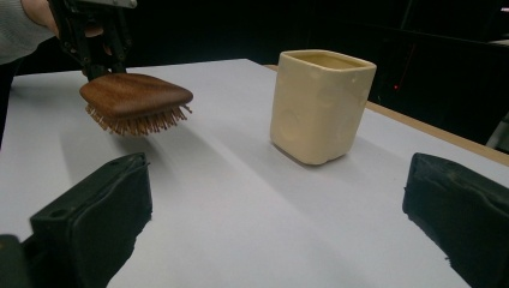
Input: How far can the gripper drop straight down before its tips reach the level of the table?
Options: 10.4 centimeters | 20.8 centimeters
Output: 10.4 centimeters
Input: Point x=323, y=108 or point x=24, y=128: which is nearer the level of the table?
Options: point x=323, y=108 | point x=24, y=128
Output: point x=24, y=128
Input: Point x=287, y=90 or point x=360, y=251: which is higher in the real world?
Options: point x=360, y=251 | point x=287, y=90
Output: point x=287, y=90
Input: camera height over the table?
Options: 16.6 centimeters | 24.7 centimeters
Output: 16.6 centimeters
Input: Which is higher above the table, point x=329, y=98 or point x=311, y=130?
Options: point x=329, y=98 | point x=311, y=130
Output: point x=329, y=98
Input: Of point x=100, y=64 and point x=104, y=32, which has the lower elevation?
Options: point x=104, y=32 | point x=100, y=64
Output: point x=100, y=64
